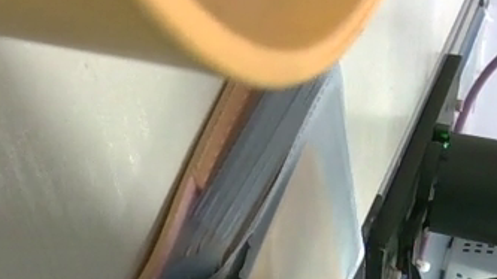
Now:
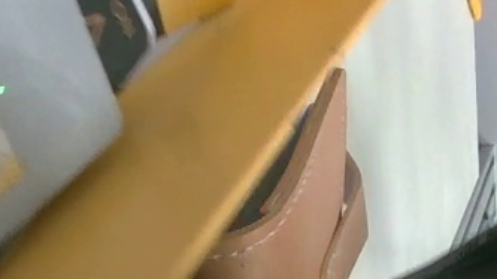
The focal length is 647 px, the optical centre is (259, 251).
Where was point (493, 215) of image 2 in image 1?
[489, 2]
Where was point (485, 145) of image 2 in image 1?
out of view
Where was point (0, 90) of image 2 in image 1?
out of view
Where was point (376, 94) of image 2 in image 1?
out of view
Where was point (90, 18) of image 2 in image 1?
out of view
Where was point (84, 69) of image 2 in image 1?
out of view
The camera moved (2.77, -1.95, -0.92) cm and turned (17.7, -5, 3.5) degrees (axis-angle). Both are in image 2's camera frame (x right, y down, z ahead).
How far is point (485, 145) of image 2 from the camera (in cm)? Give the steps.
In image 1: out of view, so can't triangulate
Estimated depth ≈ 62.2 cm
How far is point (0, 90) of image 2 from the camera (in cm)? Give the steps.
In image 1: out of view, so can't triangulate
Estimated depth ≈ 8.1 cm
